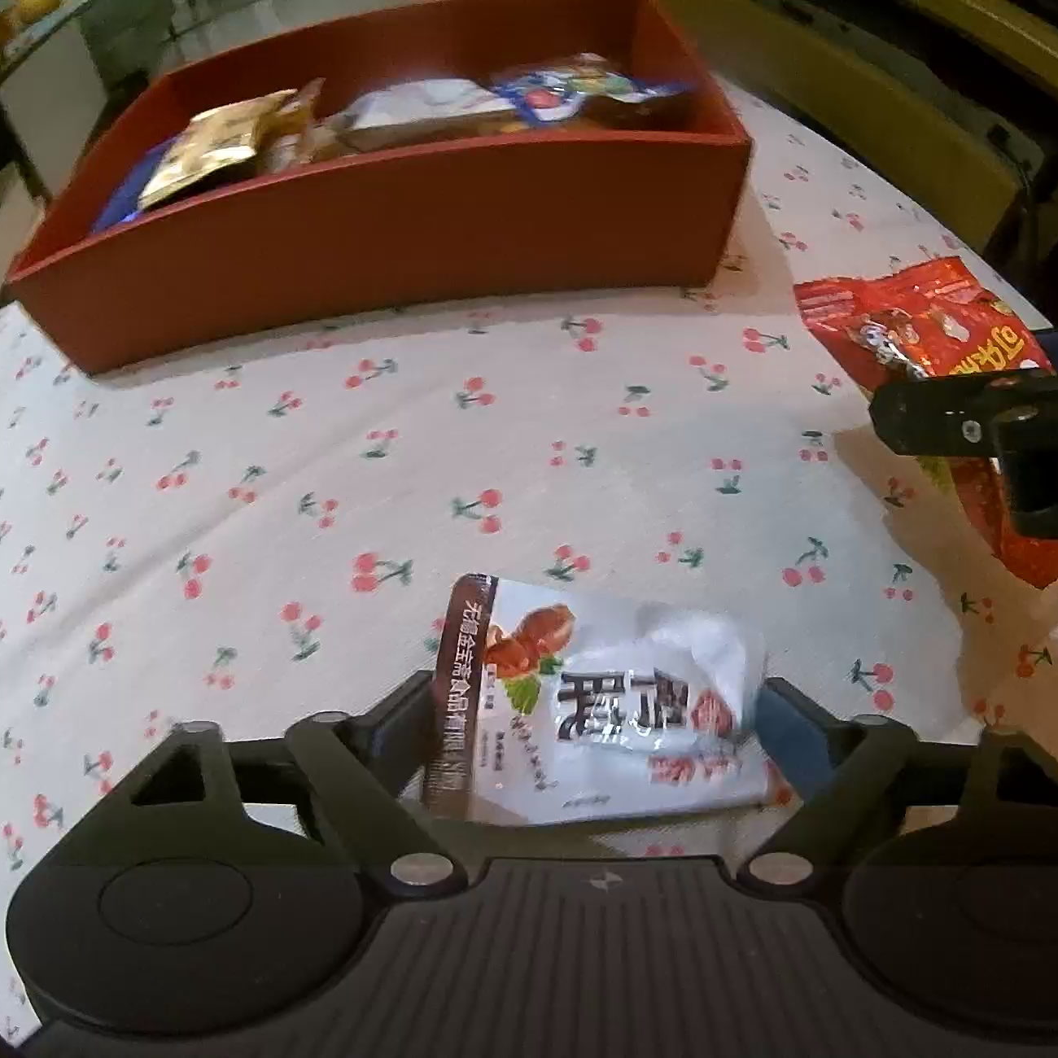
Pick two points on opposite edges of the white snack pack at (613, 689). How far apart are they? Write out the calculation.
Real size: about 5.4 cm
Edges: (602, 817), (621, 600)
Size in the image = sqrt((621 - 602)^2 + (817 - 600)^2) = 218 px
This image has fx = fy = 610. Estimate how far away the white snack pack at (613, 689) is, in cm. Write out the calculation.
Depth = focal length * real size / size in the image = 610 * 5.4 / 218 = 15.1 cm
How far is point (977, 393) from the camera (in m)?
0.101
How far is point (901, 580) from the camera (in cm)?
17.6
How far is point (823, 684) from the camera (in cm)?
16.3
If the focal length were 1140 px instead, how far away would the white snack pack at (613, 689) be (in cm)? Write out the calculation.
Depth = focal length * real size / size in the image = 1140 * 5.4 / 218 = 28.2 cm
